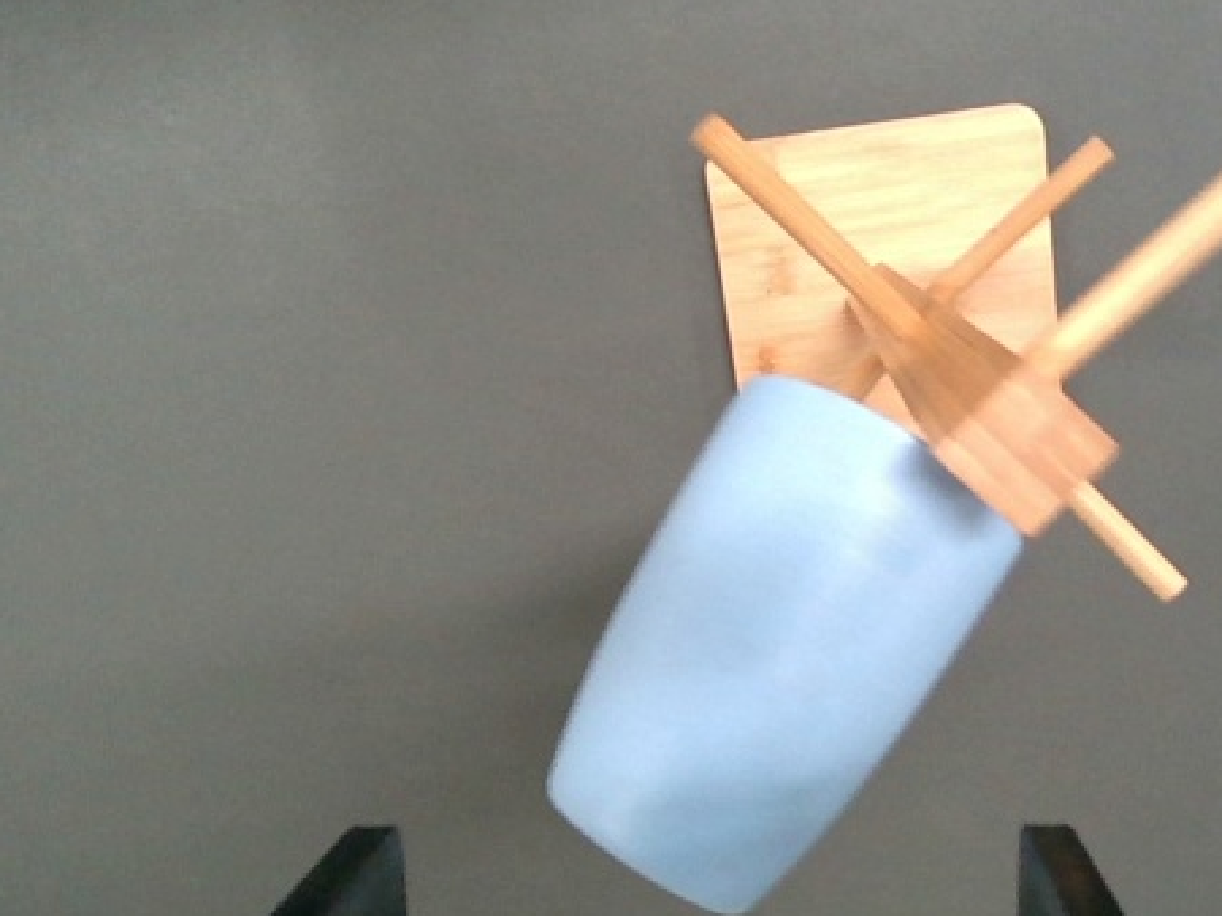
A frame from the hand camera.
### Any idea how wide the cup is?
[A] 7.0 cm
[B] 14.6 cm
A

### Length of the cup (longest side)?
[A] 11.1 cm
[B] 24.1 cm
A

